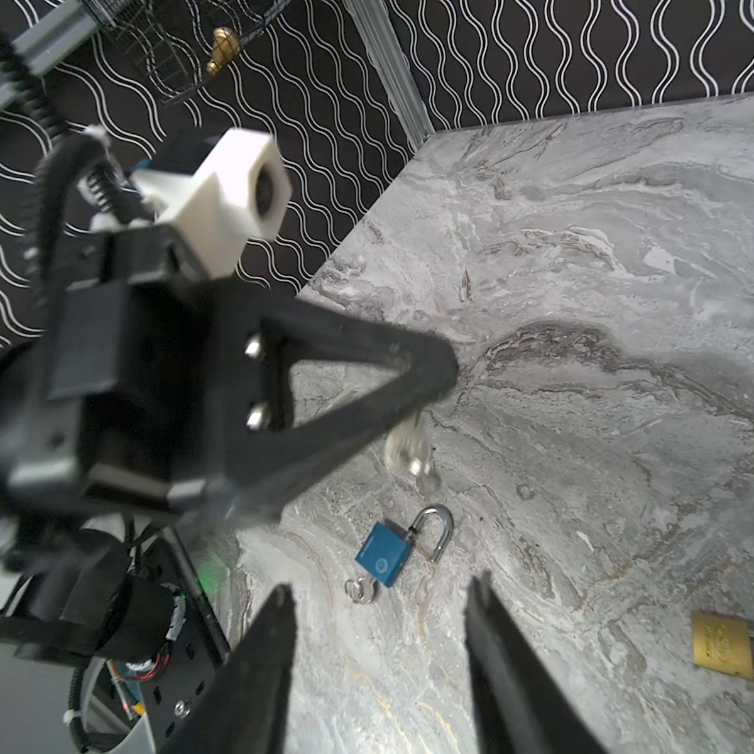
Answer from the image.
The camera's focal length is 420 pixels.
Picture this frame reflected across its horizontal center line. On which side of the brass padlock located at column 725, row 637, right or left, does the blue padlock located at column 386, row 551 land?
left
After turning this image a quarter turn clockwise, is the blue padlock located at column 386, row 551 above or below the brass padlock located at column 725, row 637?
above
